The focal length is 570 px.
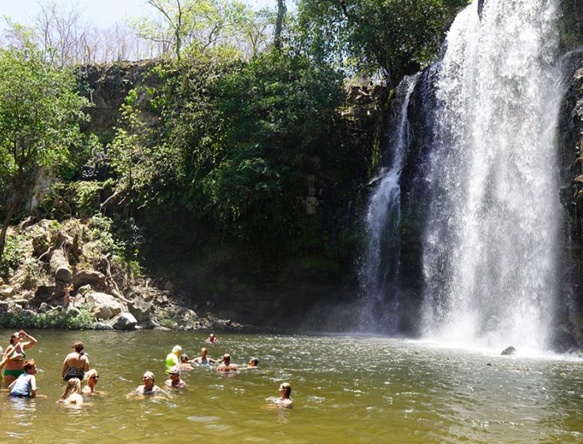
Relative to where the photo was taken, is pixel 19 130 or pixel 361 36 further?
pixel 361 36

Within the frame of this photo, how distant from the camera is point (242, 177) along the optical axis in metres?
25.3

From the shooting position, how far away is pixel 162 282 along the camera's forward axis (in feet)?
89.9

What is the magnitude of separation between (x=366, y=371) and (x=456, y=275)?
10.6 metres

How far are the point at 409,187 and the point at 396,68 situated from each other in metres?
9.04

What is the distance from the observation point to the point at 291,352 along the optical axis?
1630 cm

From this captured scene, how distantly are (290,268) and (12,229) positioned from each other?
47.3 feet

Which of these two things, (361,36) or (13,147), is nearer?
(13,147)

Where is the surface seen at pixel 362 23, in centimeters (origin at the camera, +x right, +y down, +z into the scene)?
(379, -1054, 3012)

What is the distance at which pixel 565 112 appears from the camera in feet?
63.3

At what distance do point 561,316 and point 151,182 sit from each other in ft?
67.0

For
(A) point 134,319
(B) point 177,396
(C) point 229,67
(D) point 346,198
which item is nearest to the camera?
(B) point 177,396

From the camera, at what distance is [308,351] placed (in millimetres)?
16766

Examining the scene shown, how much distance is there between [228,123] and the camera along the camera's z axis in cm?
2917

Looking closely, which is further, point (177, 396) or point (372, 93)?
point (372, 93)

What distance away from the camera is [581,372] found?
1323 cm

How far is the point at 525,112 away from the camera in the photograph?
21906 millimetres

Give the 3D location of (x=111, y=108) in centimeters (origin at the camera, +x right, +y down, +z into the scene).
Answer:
(-1182, -742, 3712)

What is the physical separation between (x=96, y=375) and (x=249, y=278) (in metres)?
17.9

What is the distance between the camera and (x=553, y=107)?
67.3 feet

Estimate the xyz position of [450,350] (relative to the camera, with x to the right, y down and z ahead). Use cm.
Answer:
(491, 395, 1744)

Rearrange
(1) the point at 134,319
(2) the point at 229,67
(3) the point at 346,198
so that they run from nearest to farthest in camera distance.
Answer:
(1) the point at 134,319 < (3) the point at 346,198 < (2) the point at 229,67

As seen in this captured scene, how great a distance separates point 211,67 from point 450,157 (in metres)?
15.0
